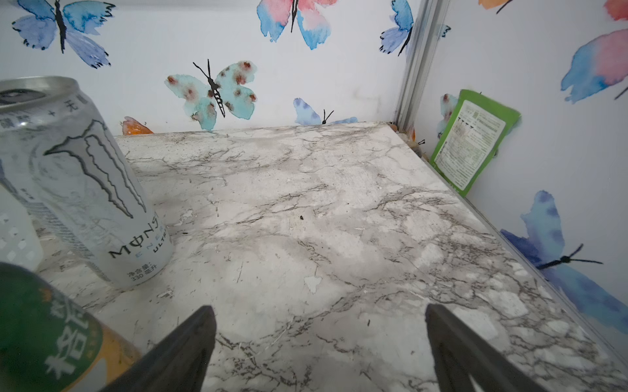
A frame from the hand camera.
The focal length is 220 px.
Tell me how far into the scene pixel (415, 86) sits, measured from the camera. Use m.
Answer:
0.445
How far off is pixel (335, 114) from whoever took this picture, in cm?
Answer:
45.0
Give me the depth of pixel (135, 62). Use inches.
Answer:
13.7
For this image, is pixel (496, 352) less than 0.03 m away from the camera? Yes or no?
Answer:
No.
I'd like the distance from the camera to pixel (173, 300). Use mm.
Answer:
185
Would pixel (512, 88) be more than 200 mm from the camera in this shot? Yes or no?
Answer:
Yes.
